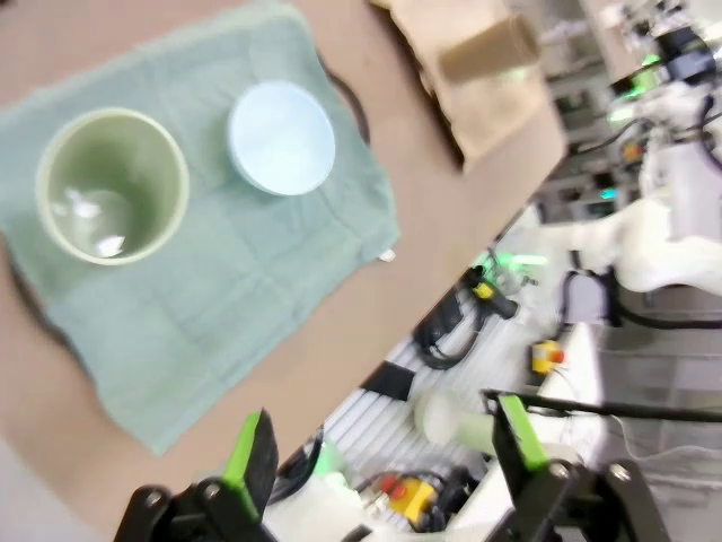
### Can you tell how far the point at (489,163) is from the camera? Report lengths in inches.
27.7 in

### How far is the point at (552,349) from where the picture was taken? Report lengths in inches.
41.2 in

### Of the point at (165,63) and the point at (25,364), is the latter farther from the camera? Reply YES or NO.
NO

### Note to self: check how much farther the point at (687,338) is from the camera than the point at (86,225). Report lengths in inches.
99.6 in

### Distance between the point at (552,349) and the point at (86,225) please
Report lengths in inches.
43.1 in

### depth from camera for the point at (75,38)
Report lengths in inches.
11.2 in

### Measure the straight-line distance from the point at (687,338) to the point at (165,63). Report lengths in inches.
160.1 in

